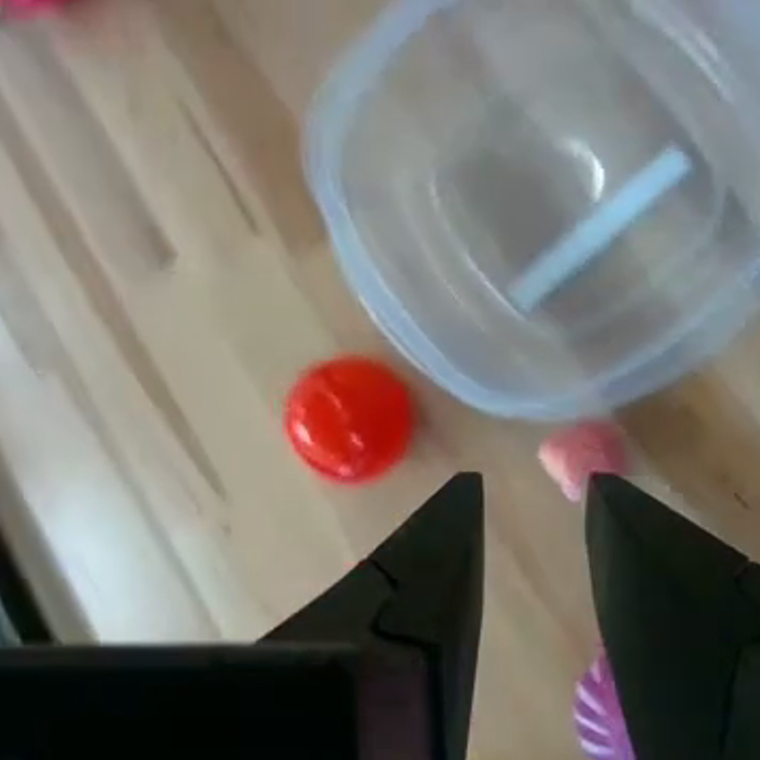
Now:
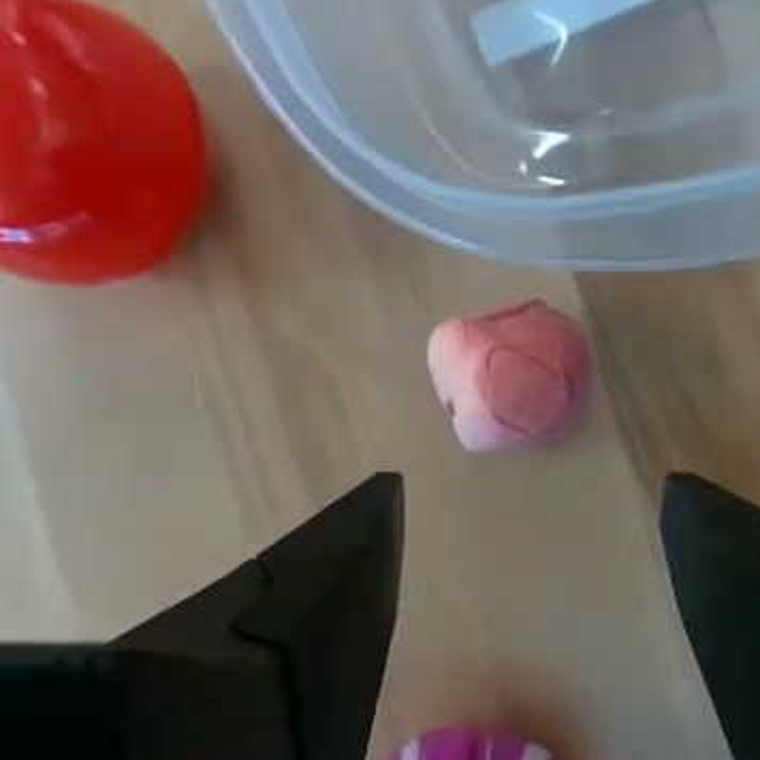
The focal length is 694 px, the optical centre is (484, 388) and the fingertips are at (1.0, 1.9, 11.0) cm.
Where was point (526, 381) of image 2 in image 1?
[589, 459]
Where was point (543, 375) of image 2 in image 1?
[596, 454]
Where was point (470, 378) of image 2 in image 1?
[563, 467]
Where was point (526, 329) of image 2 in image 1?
[583, 434]
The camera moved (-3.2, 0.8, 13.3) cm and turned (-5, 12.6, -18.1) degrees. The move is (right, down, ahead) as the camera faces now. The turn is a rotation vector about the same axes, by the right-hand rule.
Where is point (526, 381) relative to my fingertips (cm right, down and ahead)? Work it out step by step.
Same point in image 1: (589, 459)
Lens distortion: small
With the camera's turn undone = (589, 459) rotated by (5, -12.6, 18.1) degrees = (420, 404)
Disparity in x = 420 - 526 = -106 px
Pixels from centre = 420 - 484 = -64 px
Depth = (focal length × move right - pixels from centre × move ahead) / disparity = (694 × (-3.2) - (-64) × 13.3) / (-106) = (-2220.8 - (-851.2)) / (-106) = -1369.6 / (-106) = 12.9 cm
Right of the camera = (x - centre x) × depth / focal length = (526 - 484) × 12.9 / 694 = 0.8 cm
Down from the camera = (y - centre y) × depth / focal length = (381 - 388) × 12.9 / 694 = -0.1 cm
Offset = (right, down, depth) - fingertips = (0.8, -0.1, 12.9) - (1.0, 1.9, 11.0) = (-0.2, -2.0, 1.9) cm
Between the fingers? no
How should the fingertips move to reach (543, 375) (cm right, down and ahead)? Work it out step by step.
Same point in image 1: (596, 454)
Lens distortion: small
With the camera's turn undone = (596, 454) rotated by (5, -12.6, 18.1) degrees = (428, 401)
Disparity in x = 428 - 543 = -115 px
Pixels from centre = 428 - 484 = -56 px
Depth = (focal length × move right - pixels from centre × move ahead) / disparity = (694 × (-3.2) - (-56) × 13.3) / (-115) = (-2220.8 - (-744.8)) / (-115) = -1476 / (-115) = 12.8 cm
Right of the camera = (x - centre x) × depth / focal length = (543 - 484) × 12.8 / 694 = 1.1 cm
Down from the camera = (y - centre y) × depth / focal length = (375 - 388) × 12.8 / 694 = -0.2 cm
Offset = (right, down, depth) - fingertips = (1.1, -0.2, 12.8) - (1.0, 1.9, 11.0) = (0.1, -2.1, 1.8) cm
Between the fingers? no
